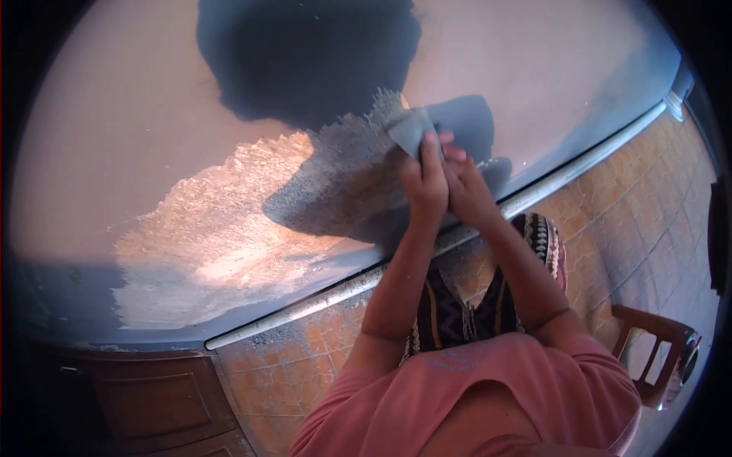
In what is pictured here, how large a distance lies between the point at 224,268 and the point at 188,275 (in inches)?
3.59

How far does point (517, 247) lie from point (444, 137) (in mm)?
177

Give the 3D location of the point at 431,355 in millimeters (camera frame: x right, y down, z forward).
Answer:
(92, 174, 301)

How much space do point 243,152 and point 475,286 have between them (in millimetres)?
785

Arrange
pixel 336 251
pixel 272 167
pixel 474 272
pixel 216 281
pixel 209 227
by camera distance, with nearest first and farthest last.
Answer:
pixel 272 167
pixel 209 227
pixel 216 281
pixel 336 251
pixel 474 272

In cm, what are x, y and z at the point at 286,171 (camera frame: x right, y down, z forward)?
(-10.5, -8.2, 28.0)

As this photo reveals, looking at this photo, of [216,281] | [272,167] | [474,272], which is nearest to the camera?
[272,167]

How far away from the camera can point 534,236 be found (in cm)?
34.7

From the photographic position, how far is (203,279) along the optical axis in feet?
1.421

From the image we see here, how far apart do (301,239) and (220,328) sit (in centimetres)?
83.5

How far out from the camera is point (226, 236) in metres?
0.339

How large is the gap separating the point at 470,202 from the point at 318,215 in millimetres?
255

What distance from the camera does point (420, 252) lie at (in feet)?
1.049

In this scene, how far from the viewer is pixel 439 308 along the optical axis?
560mm

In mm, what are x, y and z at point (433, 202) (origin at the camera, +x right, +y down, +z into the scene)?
(80, -41, 278)

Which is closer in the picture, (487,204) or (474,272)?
(487,204)

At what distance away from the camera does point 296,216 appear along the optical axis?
381 mm

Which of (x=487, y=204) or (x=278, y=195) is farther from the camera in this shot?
(x=278, y=195)

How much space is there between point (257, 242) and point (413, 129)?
0.330 m

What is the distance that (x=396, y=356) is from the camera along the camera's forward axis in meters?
0.348

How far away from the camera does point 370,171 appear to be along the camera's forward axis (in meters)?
0.350

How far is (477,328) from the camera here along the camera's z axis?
45.3 centimetres

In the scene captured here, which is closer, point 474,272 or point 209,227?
point 209,227
